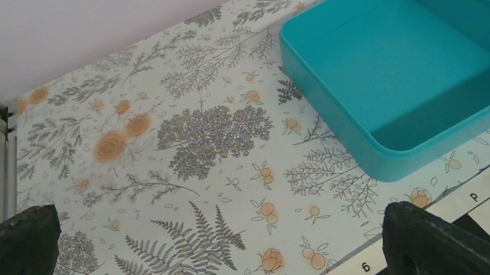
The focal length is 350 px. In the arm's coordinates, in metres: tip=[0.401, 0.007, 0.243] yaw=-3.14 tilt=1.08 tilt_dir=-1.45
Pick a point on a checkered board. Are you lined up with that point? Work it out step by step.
Checkered board: pixel (489, 206)
Going straight down, the gripper lands: below the picture
Offset right in the picture ~ 0.174 m
Offset up in the picture ~ 0.066 m
Picture right, in the arm's axes = (cos(yaw), sin(yaw)) = (cos(-3.14), sin(-3.14)) = (-1.000, -0.002)
Picture up, in the arm's axes = (-sin(yaw), cos(yaw)) = (0.002, -1.000)
Move = offset right * picture right + offset up * picture up = 0.174 * (-1.000, -0.002) + 0.066 * (0.002, -1.000) = (-0.174, -0.066) m
Goal = tip + move = (0.401, 0.007) + (-0.174, -0.066) = (0.227, -0.059) m
Distance to move = sqrt((-0.174)**2 + (-0.066)**2) = 0.186 m
Lined up (within 0.02 m)? 0.186 >= 0.02, so no
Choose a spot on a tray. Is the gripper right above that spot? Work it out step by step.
Tray: pixel (416, 63)
Going straight down, the gripper lands: below the picture
Offset right in the picture ~ 0.166 m
Offset up in the picture ~ 0.221 m
Picture right, in the arm's axes = (cos(yaw), sin(yaw)) = (cos(-3.14), sin(-3.14)) = (-1.000, -0.002)
Picture up, in the arm's axes = (-sin(yaw), cos(yaw)) = (0.002, -1.000)
Move = offset right * picture right + offset up * picture up = 0.166 * (-1.000, -0.002) + 0.221 * (0.002, -1.000) = (-0.166, -0.221) m
Goal = tip + move = (0.401, 0.007) + (-0.166, -0.221) = (0.235, -0.214) m
Distance to move = sqrt((-0.166)**2 + (-0.221)**2) = 0.276 m
Lined up (within 0.02 m)? 0.276 >= 0.02, so no
